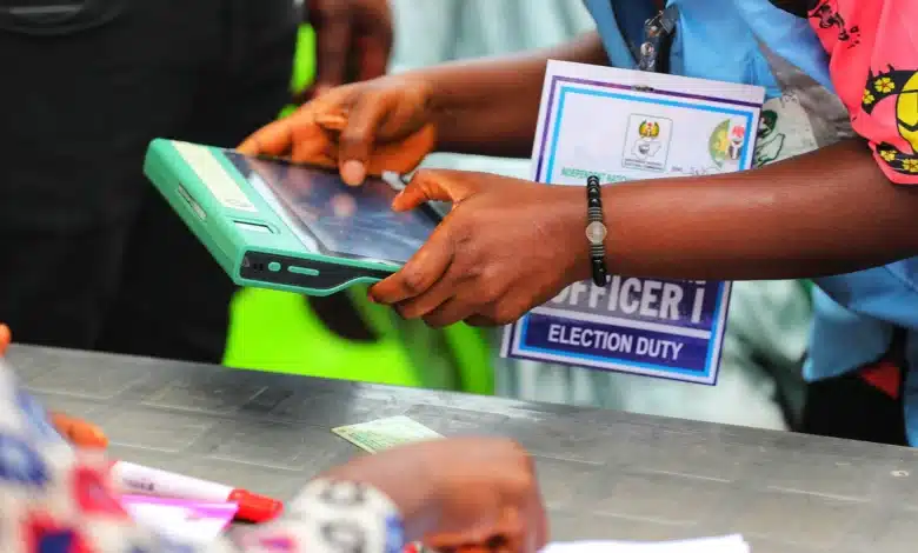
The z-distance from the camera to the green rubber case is 1.31 m.
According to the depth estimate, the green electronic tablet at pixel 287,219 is 1.35 m from the camera.
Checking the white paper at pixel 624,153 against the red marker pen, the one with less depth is the red marker pen.
